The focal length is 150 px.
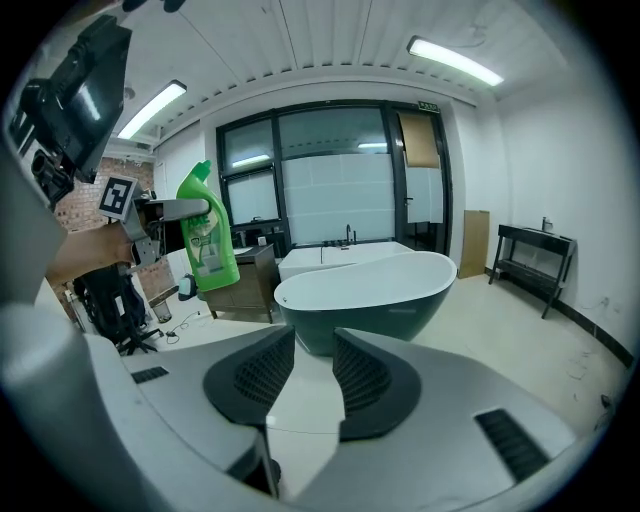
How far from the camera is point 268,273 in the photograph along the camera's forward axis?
1.475 metres

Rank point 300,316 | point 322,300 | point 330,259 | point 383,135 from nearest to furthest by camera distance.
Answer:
point 300,316
point 322,300
point 330,259
point 383,135

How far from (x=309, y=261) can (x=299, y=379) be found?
3.334ft

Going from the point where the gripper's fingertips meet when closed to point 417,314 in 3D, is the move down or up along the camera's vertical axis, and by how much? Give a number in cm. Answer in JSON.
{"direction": "down", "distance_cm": 26.0}

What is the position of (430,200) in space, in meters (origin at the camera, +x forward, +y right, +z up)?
(1.796, 1.627, 0.786)

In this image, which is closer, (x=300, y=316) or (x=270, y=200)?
(x=300, y=316)

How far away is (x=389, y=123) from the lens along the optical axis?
152.2 cm

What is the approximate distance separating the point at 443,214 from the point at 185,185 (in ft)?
8.933

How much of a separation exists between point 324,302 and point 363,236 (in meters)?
1.188

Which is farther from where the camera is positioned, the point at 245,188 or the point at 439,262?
the point at 245,188

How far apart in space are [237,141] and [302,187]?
1.265 meters

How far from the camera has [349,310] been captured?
0.721 metres

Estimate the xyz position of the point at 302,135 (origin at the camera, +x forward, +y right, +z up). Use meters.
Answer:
(1.718, -0.202, 1.622)

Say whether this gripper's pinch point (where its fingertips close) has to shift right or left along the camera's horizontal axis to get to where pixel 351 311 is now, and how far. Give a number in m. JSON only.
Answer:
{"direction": "right", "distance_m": 0.178}

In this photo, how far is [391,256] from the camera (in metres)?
1.224

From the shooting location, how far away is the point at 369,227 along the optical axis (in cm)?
200.5

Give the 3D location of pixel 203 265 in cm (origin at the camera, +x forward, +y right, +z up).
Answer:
(22.4, -19.8, -1.8)

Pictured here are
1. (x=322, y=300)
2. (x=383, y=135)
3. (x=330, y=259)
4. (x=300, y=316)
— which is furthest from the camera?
(x=383, y=135)

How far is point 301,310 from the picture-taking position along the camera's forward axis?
0.789 metres

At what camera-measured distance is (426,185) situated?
1.741 metres

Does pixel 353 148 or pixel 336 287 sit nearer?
pixel 336 287

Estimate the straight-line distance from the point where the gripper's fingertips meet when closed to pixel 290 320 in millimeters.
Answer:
865

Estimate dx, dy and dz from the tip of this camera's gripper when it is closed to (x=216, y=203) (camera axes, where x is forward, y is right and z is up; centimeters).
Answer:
(11.7, -16.7, 14.2)

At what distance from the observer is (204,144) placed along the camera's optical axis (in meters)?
1.468

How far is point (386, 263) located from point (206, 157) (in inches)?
99.85

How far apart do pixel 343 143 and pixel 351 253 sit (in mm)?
1476

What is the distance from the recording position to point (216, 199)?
225mm
